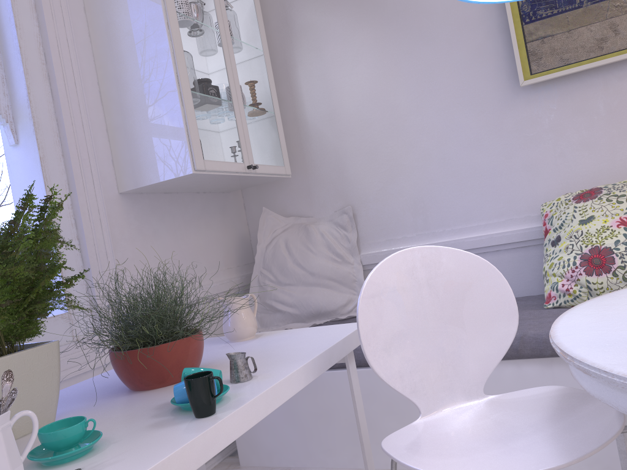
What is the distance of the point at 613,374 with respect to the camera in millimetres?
828

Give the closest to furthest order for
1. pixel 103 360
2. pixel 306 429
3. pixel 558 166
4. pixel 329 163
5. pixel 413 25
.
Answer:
pixel 103 360 < pixel 306 429 < pixel 558 166 < pixel 413 25 < pixel 329 163

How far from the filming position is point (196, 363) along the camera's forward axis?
54.1 inches

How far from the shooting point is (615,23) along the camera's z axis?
7.26ft

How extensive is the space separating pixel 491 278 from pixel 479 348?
181 millimetres

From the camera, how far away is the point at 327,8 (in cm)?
279

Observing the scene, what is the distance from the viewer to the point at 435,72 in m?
2.59

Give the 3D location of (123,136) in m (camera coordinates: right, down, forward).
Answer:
(-0.77, -0.40, 2.20)

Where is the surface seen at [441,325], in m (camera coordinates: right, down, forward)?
(0.32, 0.23, 1.38)

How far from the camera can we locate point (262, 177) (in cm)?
261

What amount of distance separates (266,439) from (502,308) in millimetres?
1297

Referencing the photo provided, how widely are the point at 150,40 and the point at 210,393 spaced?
5.17 feet

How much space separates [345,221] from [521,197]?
2.82 ft

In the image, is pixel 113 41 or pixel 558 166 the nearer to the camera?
pixel 113 41

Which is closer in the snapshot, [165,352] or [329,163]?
[165,352]

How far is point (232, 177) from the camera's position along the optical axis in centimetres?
241

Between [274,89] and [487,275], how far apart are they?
176 cm

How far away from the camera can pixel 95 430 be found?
3.25 feet

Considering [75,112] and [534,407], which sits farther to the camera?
[75,112]

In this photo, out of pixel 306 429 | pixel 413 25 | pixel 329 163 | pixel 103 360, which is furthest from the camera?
pixel 329 163

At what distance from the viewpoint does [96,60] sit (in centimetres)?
223

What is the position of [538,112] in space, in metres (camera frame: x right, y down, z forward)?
(1.00, -0.55, 2.42)

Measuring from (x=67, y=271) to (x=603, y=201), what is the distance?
79.8 inches
